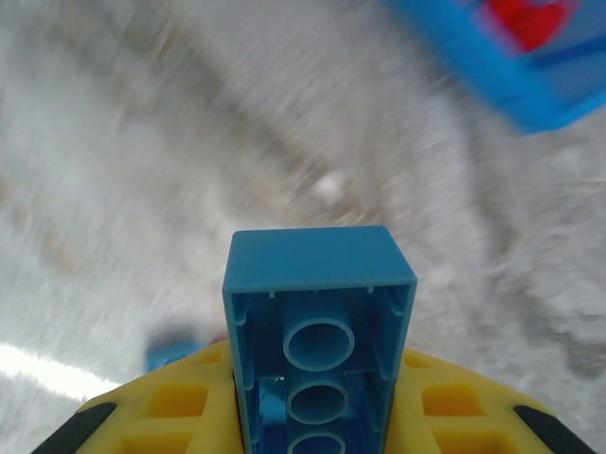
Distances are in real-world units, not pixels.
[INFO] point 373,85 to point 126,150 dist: 17.6 cm
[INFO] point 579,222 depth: 39.9 cm
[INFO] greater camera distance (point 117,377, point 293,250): point 117,377
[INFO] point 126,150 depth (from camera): 20.8 cm
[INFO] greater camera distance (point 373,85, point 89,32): point 373,85
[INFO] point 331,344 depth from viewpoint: 7.7 cm
